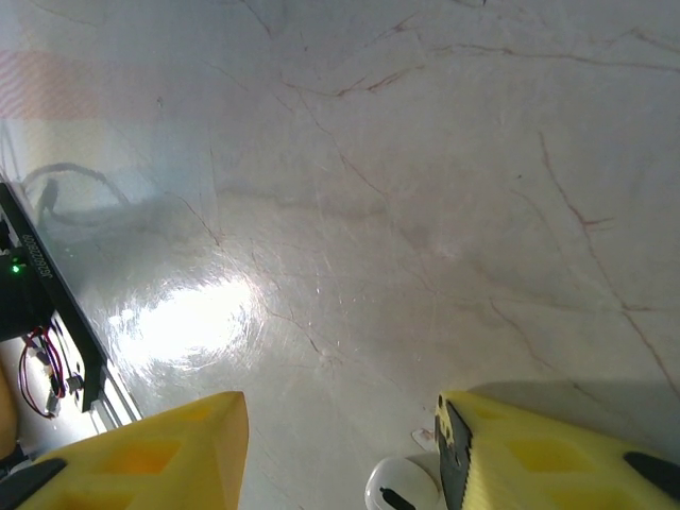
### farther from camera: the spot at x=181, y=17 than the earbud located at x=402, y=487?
yes

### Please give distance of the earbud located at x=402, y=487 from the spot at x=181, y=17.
0.144 meters

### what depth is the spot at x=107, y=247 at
0.213 meters

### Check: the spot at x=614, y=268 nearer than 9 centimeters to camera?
yes

